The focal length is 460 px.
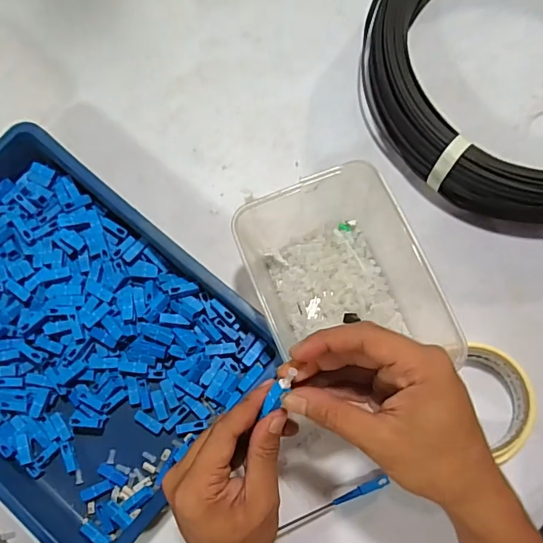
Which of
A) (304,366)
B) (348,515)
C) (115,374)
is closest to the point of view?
(304,366)

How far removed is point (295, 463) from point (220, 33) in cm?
41.0

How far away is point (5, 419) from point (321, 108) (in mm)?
393

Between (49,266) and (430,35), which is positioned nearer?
(49,266)

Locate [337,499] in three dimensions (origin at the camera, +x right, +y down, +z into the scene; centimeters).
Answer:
(5.2, 18.1, 33.9)

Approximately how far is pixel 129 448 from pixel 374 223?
0.924 feet

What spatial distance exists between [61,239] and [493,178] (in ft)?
1.201

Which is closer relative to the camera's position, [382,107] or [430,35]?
[382,107]

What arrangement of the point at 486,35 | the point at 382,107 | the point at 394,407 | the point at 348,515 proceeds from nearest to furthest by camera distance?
the point at 394,407 < the point at 348,515 < the point at 382,107 < the point at 486,35

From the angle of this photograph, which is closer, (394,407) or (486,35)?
(394,407)

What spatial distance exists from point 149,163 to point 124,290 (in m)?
0.130

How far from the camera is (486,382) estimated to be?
370mm

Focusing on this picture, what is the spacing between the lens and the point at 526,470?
1.107ft

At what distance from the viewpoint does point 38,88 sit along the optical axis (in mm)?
488

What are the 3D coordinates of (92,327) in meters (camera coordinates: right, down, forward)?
(-0.147, 0.050, 0.383)

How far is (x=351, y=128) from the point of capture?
17.82 inches

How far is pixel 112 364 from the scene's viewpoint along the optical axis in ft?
1.249

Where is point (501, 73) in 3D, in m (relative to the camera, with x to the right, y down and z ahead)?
(0.212, -0.175, 0.461)

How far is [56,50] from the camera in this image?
1.654ft

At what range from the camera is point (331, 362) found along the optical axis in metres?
0.270

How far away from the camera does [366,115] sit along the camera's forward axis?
45.3 cm

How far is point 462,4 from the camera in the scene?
18.98 inches

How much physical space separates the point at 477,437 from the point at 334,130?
310 millimetres
